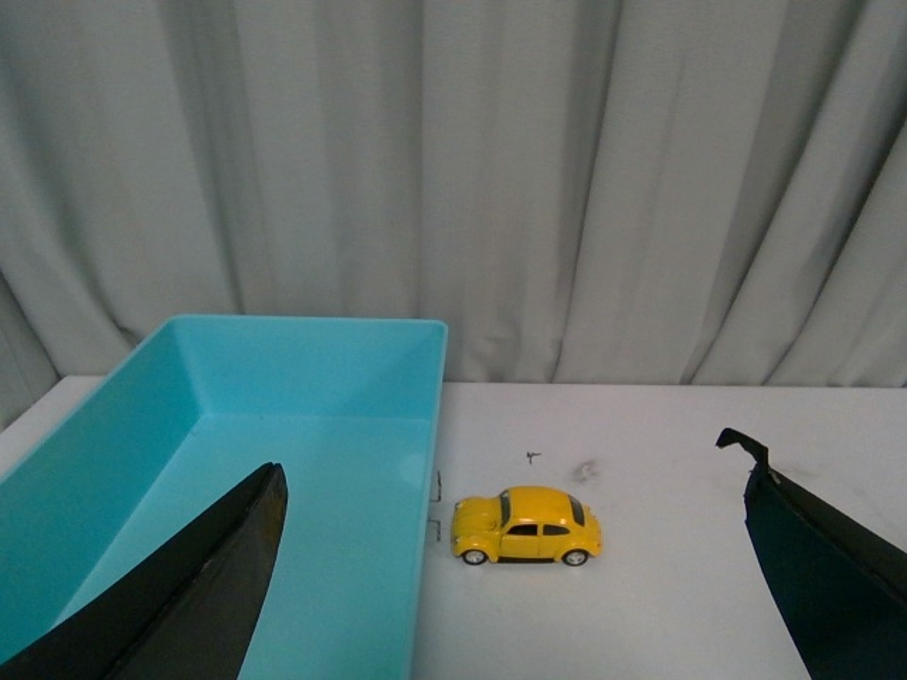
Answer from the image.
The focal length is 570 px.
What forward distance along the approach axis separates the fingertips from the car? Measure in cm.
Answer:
18.8
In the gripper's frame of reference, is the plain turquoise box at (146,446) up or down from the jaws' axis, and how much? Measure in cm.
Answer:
21.8 down
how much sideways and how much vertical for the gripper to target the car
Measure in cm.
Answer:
4.3 to the right, then 21.7 down
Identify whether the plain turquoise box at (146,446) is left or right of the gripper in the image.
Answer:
left
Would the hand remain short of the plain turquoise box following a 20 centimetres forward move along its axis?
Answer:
yes
